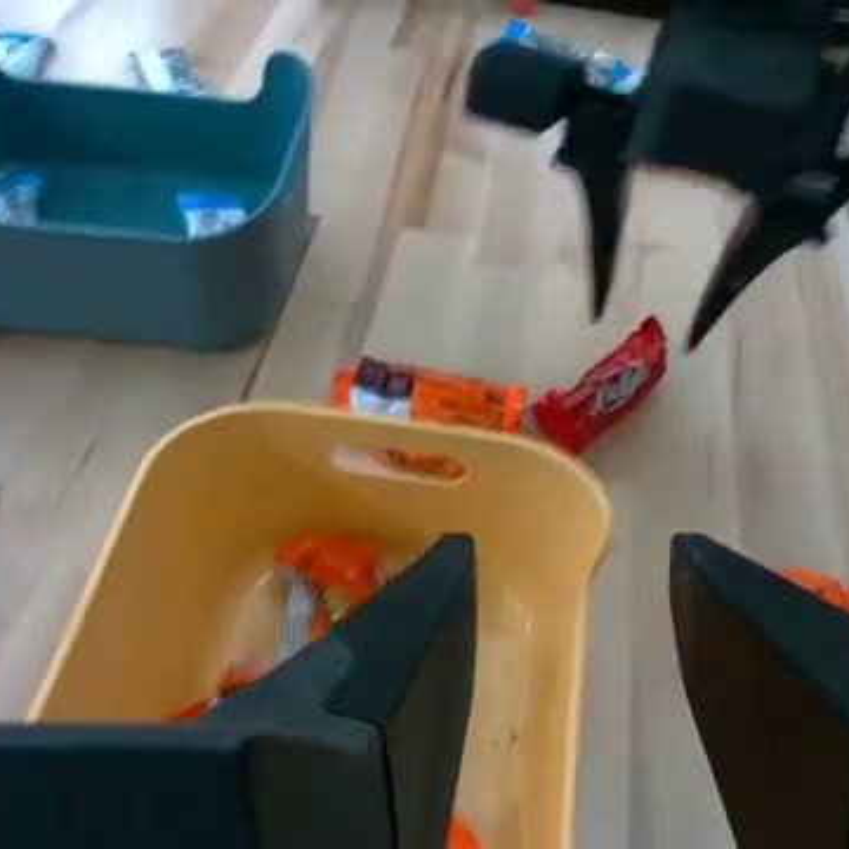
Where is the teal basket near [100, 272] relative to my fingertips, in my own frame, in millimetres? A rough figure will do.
Left by 171 mm, up by 12 mm, forward by 206 mm
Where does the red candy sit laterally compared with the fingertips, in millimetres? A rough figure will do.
Right by 21 mm
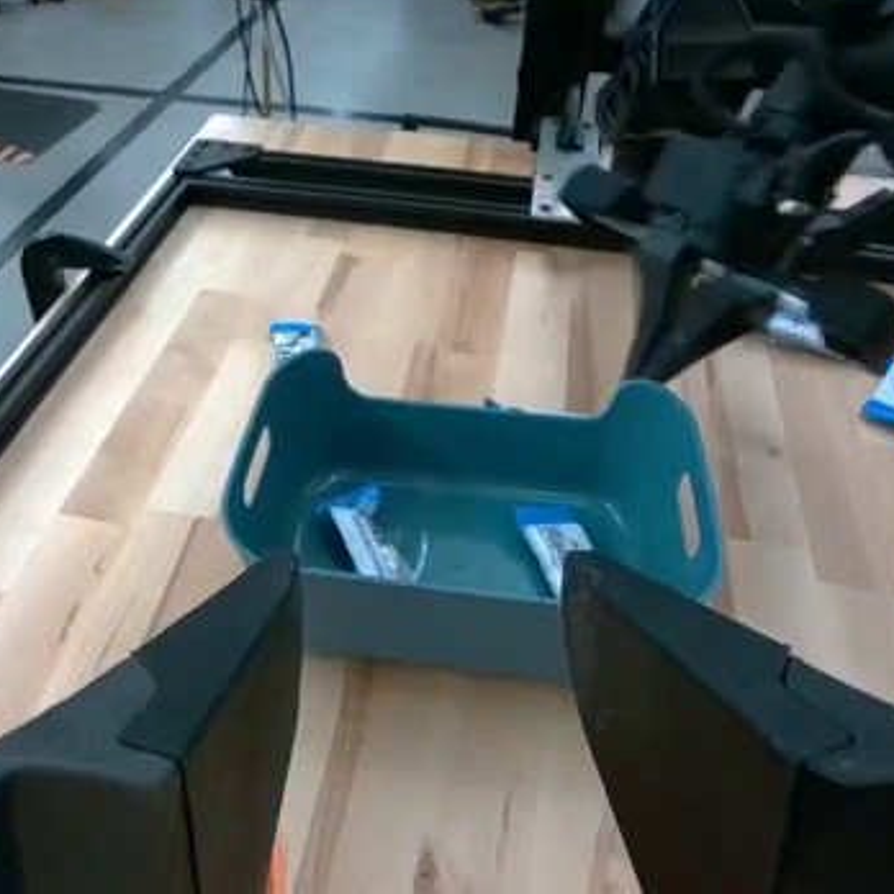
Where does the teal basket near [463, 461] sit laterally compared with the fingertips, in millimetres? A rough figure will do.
Right by 44 mm
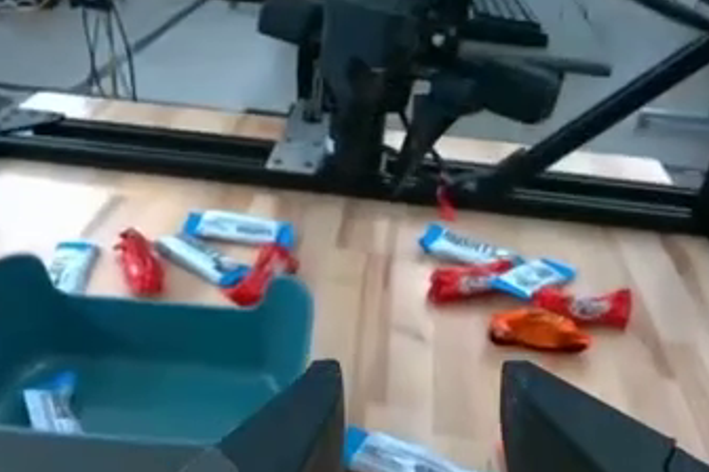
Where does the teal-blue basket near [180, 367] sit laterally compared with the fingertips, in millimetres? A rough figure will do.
Left by 131 mm
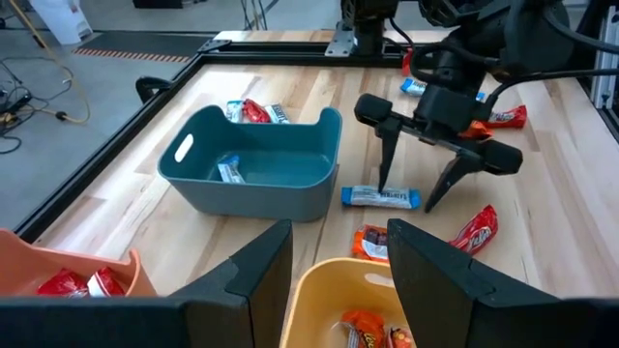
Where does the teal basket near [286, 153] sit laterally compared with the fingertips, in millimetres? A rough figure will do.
Left by 48 mm
